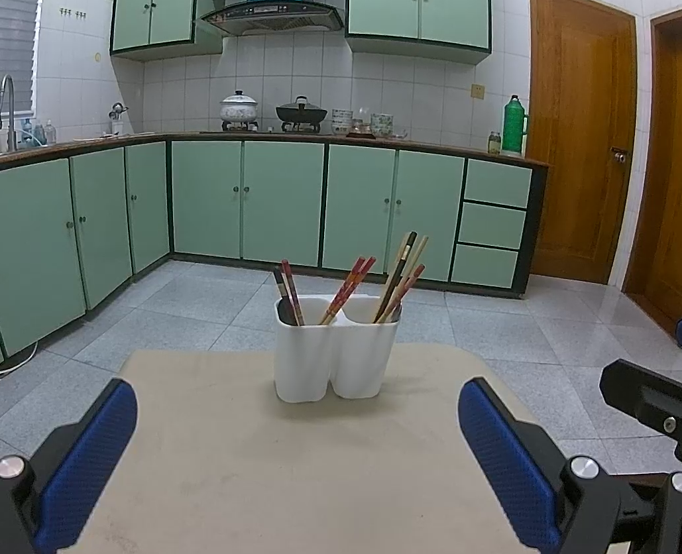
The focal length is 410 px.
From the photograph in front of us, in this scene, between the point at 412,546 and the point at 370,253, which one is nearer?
the point at 412,546

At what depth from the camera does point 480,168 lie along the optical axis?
1987 millimetres

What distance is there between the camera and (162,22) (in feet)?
6.439

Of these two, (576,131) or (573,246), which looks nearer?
(576,131)

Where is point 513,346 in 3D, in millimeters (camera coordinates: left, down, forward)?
(-788, 314, 1719)

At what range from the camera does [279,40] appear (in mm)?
2363

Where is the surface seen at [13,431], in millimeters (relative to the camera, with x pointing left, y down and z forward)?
(988, 485, 881)

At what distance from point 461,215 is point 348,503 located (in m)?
1.923

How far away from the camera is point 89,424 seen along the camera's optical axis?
0.088 meters

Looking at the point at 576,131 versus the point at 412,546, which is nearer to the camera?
the point at 412,546

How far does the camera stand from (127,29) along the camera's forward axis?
6.518 feet

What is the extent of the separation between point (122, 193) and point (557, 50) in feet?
9.208

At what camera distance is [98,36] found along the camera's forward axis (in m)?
1.901

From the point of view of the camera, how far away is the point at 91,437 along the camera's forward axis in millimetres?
87

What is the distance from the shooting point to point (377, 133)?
2.110m

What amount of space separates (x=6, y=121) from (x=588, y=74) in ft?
11.403

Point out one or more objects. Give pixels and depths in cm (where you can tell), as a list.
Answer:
- stove pots (240, 108): 222.6 cm
- sink tap (8, 111)
- hood (271, 16): 193.2 cm

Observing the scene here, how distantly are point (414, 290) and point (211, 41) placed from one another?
2018 mm
